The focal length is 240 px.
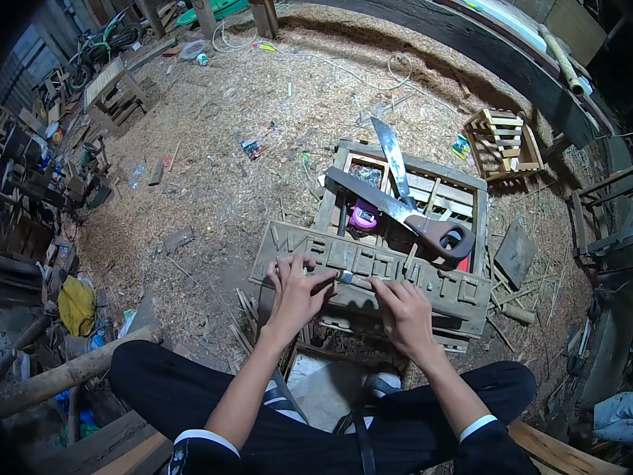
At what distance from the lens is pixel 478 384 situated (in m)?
0.300

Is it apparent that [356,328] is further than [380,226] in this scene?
No

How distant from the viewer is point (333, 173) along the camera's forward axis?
518 mm

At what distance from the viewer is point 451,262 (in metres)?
0.459

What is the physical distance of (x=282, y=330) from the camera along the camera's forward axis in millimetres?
361

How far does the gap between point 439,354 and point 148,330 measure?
94.9 centimetres

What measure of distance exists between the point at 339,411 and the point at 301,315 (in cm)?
41.3

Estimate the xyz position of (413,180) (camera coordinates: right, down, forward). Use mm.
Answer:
(228, -137, 536)

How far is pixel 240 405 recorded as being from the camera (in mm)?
288

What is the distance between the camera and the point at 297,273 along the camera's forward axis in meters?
0.407

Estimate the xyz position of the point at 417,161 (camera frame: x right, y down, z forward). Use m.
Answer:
(0.237, -0.183, 0.523)

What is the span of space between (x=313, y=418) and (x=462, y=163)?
115.5 centimetres

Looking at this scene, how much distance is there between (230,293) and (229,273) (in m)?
0.075

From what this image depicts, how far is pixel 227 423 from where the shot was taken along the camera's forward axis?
0.267 meters

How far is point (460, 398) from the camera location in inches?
10.57

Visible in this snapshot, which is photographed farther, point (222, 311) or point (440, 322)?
point (222, 311)

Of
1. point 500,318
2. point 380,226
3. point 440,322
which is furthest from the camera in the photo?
point 500,318

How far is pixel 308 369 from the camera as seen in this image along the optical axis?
0.587m

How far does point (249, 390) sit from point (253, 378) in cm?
2.1

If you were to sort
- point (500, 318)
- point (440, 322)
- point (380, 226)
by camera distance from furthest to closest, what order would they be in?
point (500, 318) > point (380, 226) > point (440, 322)

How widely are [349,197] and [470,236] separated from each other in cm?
27.4

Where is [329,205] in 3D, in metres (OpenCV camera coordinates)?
(0.026, -0.067, 0.511)

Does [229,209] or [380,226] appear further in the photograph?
[229,209]
